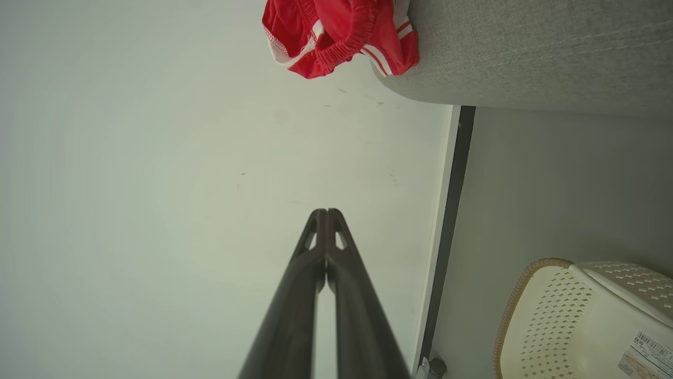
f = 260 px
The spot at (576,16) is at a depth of 120 mm.
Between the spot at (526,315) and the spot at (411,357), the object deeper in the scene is the spot at (411,357).
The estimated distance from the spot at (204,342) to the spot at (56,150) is 674 mm.
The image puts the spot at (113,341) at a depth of 793 mm.
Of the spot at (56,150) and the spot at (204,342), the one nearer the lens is the spot at (56,150).
